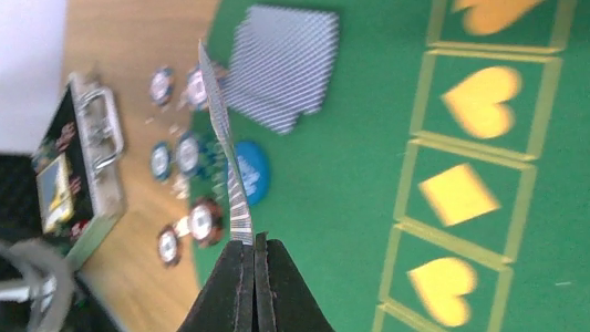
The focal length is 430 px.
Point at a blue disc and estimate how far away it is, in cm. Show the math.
Pixel: (255, 167)
Edge pixels: (248, 141), (262, 198)
Span in the image = sqrt((262 - 248)^2 + (198 - 141)^2) = 59 px
Actual span: about 4.2 cm
Distance from the camera = focal length * actual span / span in the image = 430 * 4.2 / 59 = 30.6 cm
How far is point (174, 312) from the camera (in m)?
0.401
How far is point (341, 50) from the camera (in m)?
0.259
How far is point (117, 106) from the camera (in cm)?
52.6
